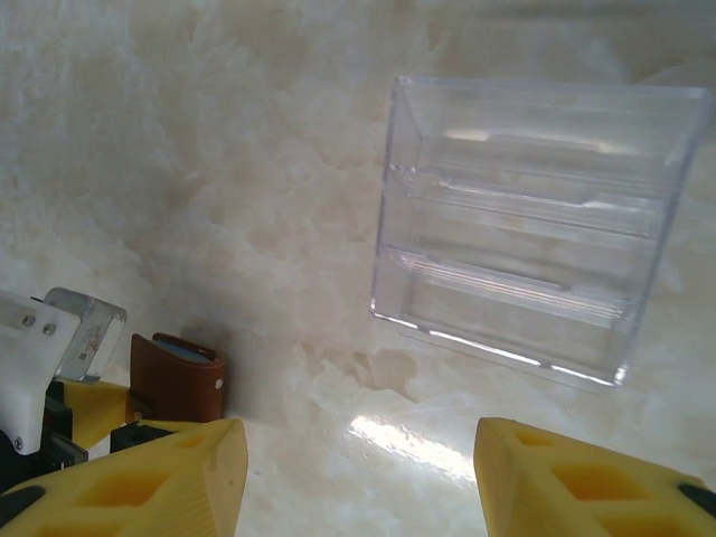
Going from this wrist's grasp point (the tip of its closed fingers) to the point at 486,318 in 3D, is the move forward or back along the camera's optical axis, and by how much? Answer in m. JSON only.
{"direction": "forward", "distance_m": 0.130}

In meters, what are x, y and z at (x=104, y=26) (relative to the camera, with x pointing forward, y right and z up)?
(0.343, -0.200, 0.195)

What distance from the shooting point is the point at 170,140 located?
12.52 inches

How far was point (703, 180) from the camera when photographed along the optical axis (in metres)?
0.178

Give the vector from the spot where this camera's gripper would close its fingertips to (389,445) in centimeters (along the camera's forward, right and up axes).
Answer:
(16.0, 1.8, -6.4)

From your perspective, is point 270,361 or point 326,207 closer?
point 326,207

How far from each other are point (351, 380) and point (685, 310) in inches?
6.66

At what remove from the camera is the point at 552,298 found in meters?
0.208

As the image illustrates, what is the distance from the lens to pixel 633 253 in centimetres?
19.1

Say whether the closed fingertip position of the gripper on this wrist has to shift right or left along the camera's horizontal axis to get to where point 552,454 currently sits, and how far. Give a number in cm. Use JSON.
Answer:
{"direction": "right", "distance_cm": 3.1}

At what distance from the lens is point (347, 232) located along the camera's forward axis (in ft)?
0.841

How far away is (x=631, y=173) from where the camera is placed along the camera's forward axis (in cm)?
19.0

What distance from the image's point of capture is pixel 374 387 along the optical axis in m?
0.256

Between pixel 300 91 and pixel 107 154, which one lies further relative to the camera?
pixel 107 154

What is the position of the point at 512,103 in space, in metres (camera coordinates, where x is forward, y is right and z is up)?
(0.210, 0.074, 0.081)

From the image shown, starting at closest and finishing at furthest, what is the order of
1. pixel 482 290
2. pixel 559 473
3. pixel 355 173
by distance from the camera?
pixel 559 473 → pixel 482 290 → pixel 355 173

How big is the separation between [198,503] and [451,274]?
7.11 inches

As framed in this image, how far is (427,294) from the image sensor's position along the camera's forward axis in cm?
23.7

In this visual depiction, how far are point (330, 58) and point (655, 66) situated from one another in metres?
0.162

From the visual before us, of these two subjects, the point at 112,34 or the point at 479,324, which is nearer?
the point at 479,324

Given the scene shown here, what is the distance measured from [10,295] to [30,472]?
0.091 meters

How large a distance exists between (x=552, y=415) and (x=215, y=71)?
0.956ft

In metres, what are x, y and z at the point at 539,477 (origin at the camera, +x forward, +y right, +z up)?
(0.065, 0.027, -0.031)

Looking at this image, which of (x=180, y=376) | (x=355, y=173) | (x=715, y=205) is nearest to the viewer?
(x=715, y=205)

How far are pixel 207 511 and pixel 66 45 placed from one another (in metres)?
0.435

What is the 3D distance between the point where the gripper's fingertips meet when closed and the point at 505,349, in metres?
0.146

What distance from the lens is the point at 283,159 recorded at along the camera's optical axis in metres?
0.273
